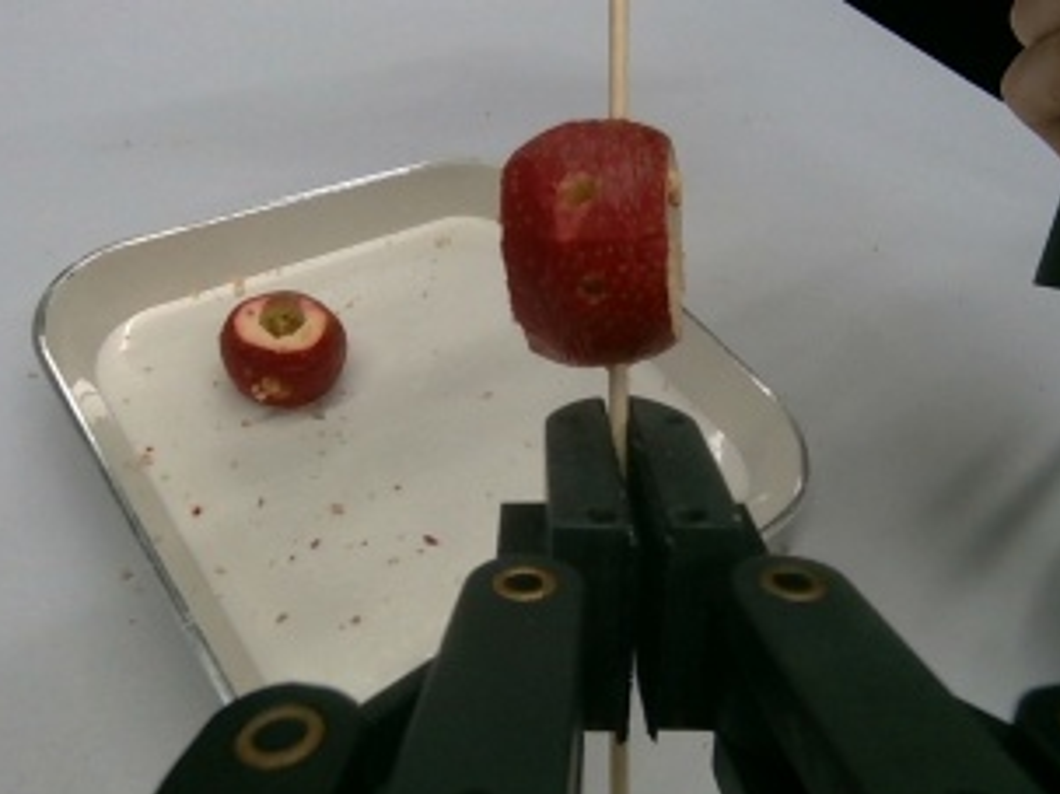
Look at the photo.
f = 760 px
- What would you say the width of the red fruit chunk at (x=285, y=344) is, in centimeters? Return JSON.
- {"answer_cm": 2.8}
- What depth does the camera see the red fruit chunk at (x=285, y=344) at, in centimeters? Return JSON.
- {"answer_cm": 17.8}
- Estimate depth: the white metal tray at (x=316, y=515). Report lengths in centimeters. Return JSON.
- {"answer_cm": 17.3}
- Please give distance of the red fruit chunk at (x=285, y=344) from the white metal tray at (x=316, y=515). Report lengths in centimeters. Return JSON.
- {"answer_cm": 4.1}
